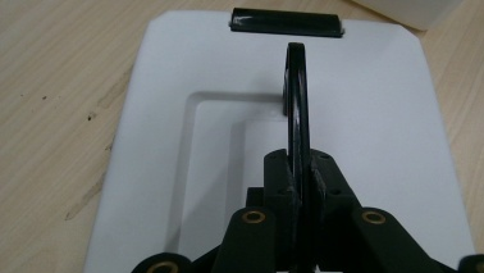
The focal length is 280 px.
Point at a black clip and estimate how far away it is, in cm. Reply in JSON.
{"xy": [286, 22], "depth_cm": 16.8}
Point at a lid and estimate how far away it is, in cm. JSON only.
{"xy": [391, 128], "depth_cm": 16.0}
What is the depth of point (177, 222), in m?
0.142
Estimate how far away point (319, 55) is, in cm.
16.8
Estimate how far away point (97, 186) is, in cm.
16.8
